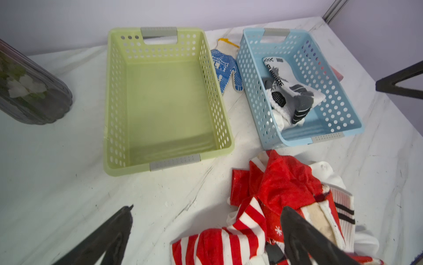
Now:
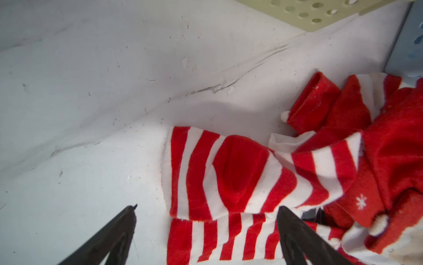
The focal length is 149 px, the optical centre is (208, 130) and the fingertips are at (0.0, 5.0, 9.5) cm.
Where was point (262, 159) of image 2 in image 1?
[219, 237]
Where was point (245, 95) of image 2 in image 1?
[203, 201]
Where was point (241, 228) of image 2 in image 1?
out of view
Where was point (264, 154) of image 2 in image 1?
[219, 233]
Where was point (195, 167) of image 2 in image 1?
[189, 263]
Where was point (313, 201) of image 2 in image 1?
[253, 245]
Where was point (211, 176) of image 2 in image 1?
[198, 263]
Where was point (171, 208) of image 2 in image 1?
out of view
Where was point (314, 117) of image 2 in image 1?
[243, 193]
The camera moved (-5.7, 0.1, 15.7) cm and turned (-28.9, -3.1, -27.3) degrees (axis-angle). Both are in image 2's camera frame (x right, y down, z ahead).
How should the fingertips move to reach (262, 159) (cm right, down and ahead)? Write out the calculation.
Same point in image 1: (219, 237)
Lens distortion: small
Corrected for the turn = (219, 237) rotated by (28.9, 3.1, 27.3) degrees = (199, 146)
Shift in x = 199 - 262 = -63 px
Pixels from centre = 199 - 208 = -9 px
Depth = (focal length * move right - pixels from centre * move ahead) / shift = (149 * (-5.7) - (-9) * 15.7) / (-63) = (-849.3 - (-141.3)) / (-63) = -708 / (-63) = 11.2 cm
Right of the camera = (x - centre x) * depth / focal length = (262 - 208) * 11.2 / 149 = 4.1 cm
Down from the camera = (y - centre y) * depth / focal length = (159 - 130) * 11.2 / 149 = 2.2 cm
Offset = (right, down, depth) - fingertips = (4.1, 2.2, 11.2) - (0.0, 5.0, 9.5) = (4.1, -2.8, 1.7) cm
Between the fingers? no
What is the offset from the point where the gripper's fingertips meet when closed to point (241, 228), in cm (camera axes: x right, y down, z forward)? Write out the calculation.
Same point in image 1: out of view, so can't triangulate
Depth ≈ 17.9 cm
Right of the camera ≈ 4.0 cm
Down from the camera ≈ 11.0 cm
Offset = (right, down, depth) - fingertips = (4.0, 11.0, 17.9) - (0.0, 5.0, 9.5) = (4.0, 6.0, 8.4) cm
Between the fingers? no
